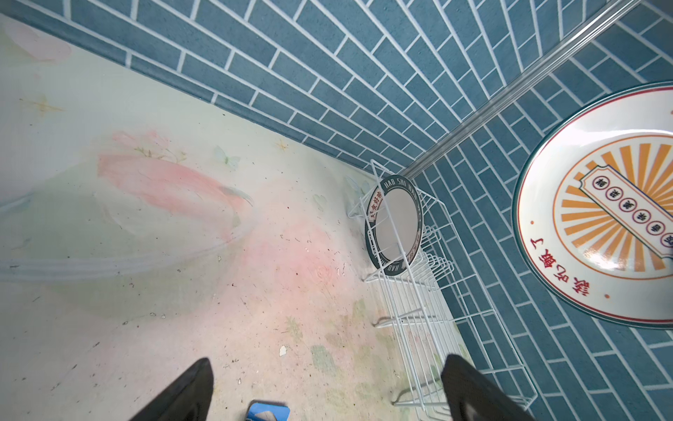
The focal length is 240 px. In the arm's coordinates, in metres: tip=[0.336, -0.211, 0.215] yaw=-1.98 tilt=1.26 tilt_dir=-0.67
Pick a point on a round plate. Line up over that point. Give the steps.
Round plate: at (592, 218)
Where the gripper would land: (181, 412)
Gap right in the picture ≈ 0.200 m
Gap up in the picture ≈ 0.113 m
Picture right, in the arm's axes = (cos(yaw), sin(yaw)) = (cos(-1.98), sin(-1.98)) = (-0.398, -0.917)
Picture up, in the arm's axes = (-sin(yaw), cos(yaw)) = (0.917, -0.398)
Move = gap right × picture right + gap up × picture up = 0.200 × (-0.398, -0.917) + 0.113 × (0.917, -0.398) = (0.024, -0.228) m
Target = tip + move = (0.336, -0.211) + (0.024, -0.228) = (0.360, -0.439) m
Length of the move = √(0.024² + (-0.228)²) = 0.229 m
Lined up before the move (within 0.02 m)? 0.229 ≥ 0.02, so no
